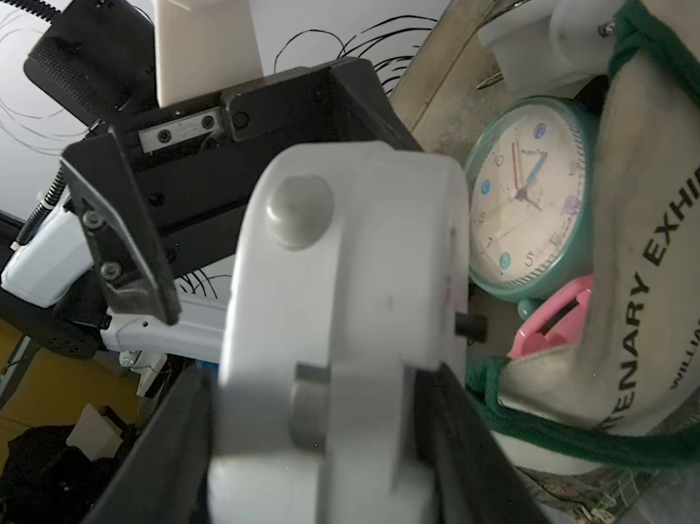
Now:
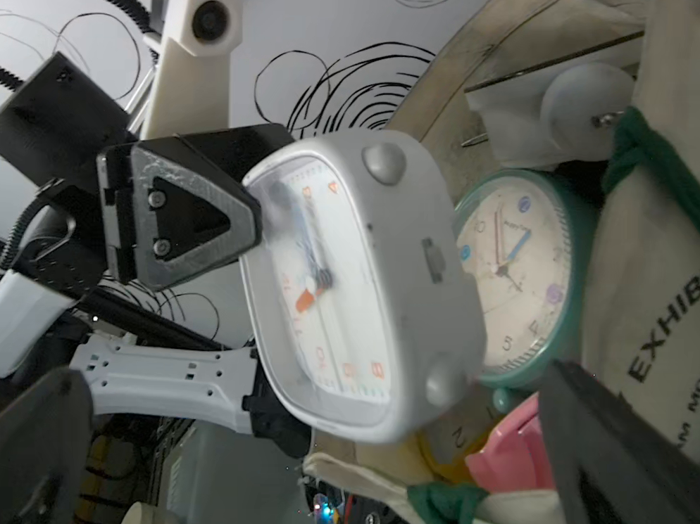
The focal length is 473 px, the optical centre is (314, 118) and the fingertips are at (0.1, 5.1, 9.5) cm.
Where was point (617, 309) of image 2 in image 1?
[627, 190]
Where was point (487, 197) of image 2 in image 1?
[504, 131]
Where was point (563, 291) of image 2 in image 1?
[579, 200]
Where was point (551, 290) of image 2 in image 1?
[568, 202]
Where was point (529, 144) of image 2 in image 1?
[541, 69]
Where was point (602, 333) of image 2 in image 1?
[613, 212]
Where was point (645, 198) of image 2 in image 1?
[648, 82]
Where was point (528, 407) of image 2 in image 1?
[549, 305]
